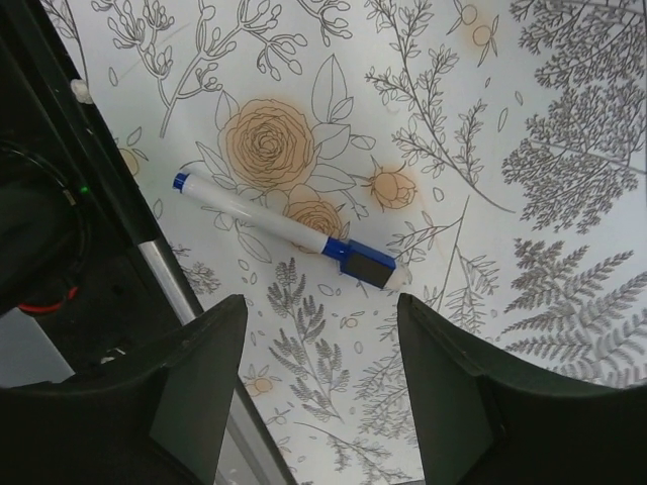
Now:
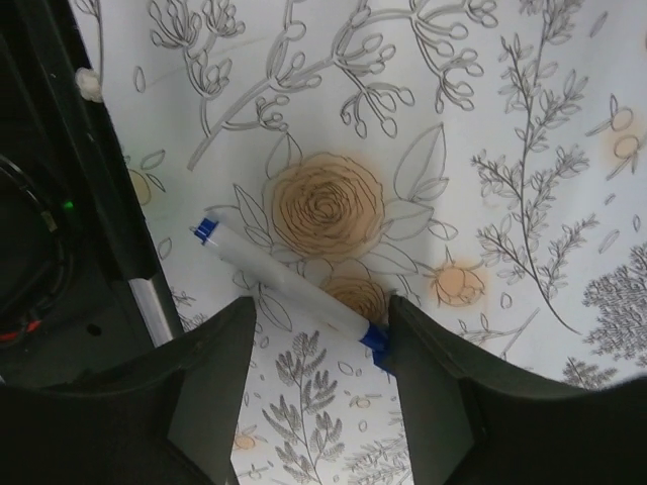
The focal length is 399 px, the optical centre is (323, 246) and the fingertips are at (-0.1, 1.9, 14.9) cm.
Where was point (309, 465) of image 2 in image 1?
[324, 399]
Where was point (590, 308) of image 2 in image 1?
[513, 185]
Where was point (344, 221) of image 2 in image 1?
[284, 153]
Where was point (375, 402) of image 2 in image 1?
[361, 319]
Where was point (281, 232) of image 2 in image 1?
[240, 174]
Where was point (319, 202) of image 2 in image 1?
[262, 141]
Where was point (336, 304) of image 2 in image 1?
[298, 226]
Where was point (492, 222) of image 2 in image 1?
[401, 125]
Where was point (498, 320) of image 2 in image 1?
[439, 214]
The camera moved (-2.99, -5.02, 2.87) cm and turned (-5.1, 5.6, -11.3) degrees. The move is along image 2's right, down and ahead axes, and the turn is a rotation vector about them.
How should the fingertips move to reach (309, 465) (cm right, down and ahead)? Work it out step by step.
Same point in image 1: (324, 399)
Lens distortion: small
With the camera's turn undone = (324, 399) rotated by (5.1, -5.6, 11.3) degrees = (260, 354)
Parallax in y = 354 − 465 = -111 px
Pixels from centre = 354 − 246 = 108 px
Depth = (focal length × move down − pixels from centre × move ahead) / parallax = (399 × (-5.02) − 108 × 2.87) / (-111) = (-2002.98 − 309.96) / (-111) = -2312.94 / (-111) = 20.8 cm
Right of the camera = (x − centre x) × depth / focal length = (309 − 323) × 20.8 / 399 = -0.7 cm
Down from the camera = (y − centre y) × depth / focal length = (465 − 246) × 20.8 / 399 = 11.4 cm
From the fingertips = (right, down, depth) − fingertips = (-0.7, 11.4, 20.8) − (-0.1, 1.9, 14.9) = (-0.6, 9.5, 5.9) cm
Between the fingers? no
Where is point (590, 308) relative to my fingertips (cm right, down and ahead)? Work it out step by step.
Same point in image 1: (513, 185)
Lens distortion: small
With the camera's turn undone = (513, 185) rotated by (5.1, -5.6, 11.3) degrees = (481, 185)
Parallax in y = 185 − 308 = -123 px
Pixels from centre = 185 − 246 = -61 px
Depth = (focal length × move down − pixels from centre × move ahead) / parallax = (399 × (-5.02) − (-61) × 2.87) / (-123) = (-2002.98 − (-175.07)) / (-123) = -1827.91 / (-123) = 14.9 cm
Right of the camera ≈ 10.2 cm
Down from the camera ≈ 2.3 cm
From the fingertips = (right, down, depth) − fingertips = (10.2, 2.3, 14.9) − (-0.1, 1.9, 14.9) = (10.3, 0.4, 0.0) cm
Between the fingers? no
